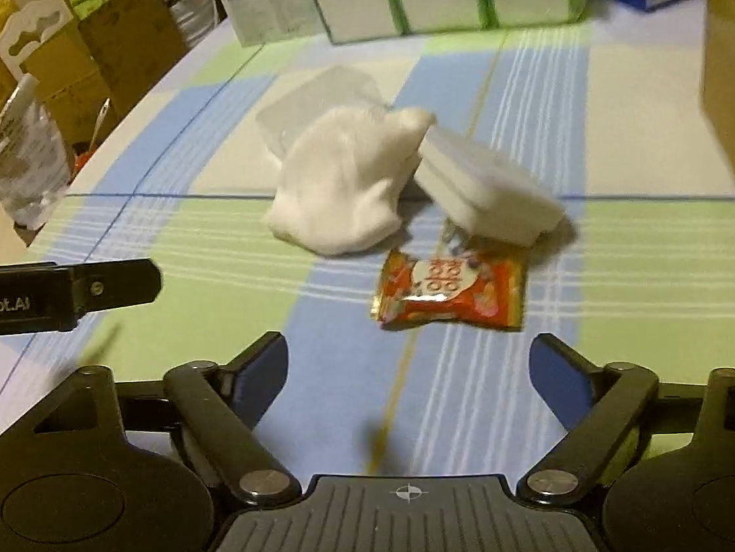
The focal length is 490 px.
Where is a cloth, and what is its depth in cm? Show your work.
Pixel: (349, 167)
Edge pixels: (322, 254), (369, 108)
Size in pixels = sqrt((369 - 322)**2 + (254 - 108)**2) = 153 px
Physical size ~ 8.5 cm
Distance = focal length * physical size / size in pixels = 490 * 8.5 / 153 = 27.2 cm
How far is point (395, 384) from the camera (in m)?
0.210
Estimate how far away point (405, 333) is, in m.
0.228
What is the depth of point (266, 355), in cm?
10.9
